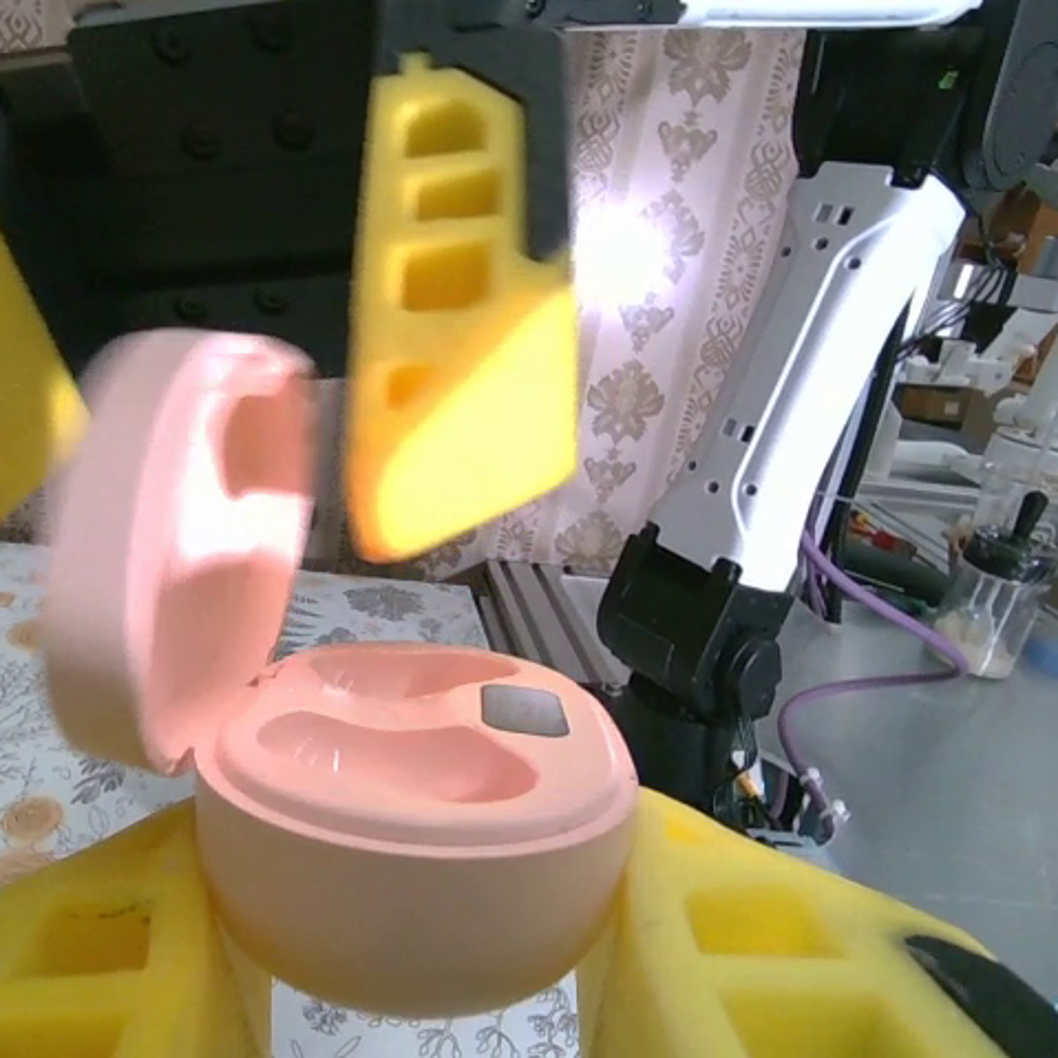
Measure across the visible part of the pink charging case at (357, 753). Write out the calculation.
Actual size ≈ 5.5 cm
Edges: (86, 433), (551, 983)
Apparent size = √((551 − 86)² + (983 − 433)²) = 720 px
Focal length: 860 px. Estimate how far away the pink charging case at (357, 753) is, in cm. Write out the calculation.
Depth = focal length × actual size / apparent size = 860 × 5.5 / 720 = 6.6 cm
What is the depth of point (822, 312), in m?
0.383
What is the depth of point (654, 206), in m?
0.676
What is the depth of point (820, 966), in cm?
5.8
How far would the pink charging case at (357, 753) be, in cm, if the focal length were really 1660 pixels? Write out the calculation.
Depth = focal length × actual size / apparent size = 1660 × 5.5 / 720 = 12.7 cm
